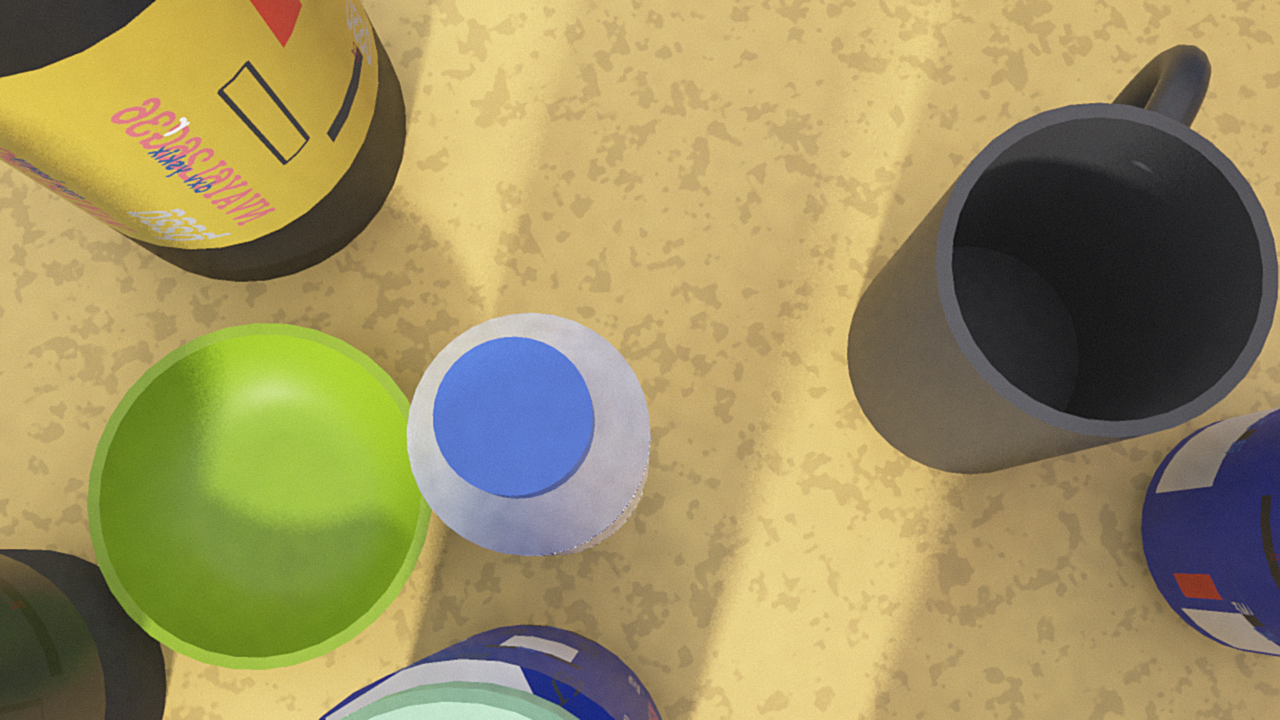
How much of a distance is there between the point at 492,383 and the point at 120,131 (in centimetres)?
8.3

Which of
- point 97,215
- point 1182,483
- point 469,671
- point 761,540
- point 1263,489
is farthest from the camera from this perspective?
point 761,540

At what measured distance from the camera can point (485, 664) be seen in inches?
8.88

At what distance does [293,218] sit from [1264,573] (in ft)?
0.781

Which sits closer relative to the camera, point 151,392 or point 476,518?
point 476,518

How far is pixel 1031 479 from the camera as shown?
0.355 m

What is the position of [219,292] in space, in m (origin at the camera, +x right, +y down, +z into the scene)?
(-0.117, -0.019, 0.363)

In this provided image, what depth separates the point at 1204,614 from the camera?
32.6 cm

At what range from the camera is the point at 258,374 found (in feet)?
1.144

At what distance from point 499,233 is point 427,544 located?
0.088m

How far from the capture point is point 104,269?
36.4 centimetres

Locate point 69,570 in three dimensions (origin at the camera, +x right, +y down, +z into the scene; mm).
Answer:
(-144, 53, 331)

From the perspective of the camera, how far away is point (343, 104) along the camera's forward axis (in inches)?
11.99

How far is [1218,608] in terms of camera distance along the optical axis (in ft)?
1.030

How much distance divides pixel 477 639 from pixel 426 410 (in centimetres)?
5.6

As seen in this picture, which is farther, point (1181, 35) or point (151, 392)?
point (1181, 35)

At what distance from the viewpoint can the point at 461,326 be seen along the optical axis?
0.362 m
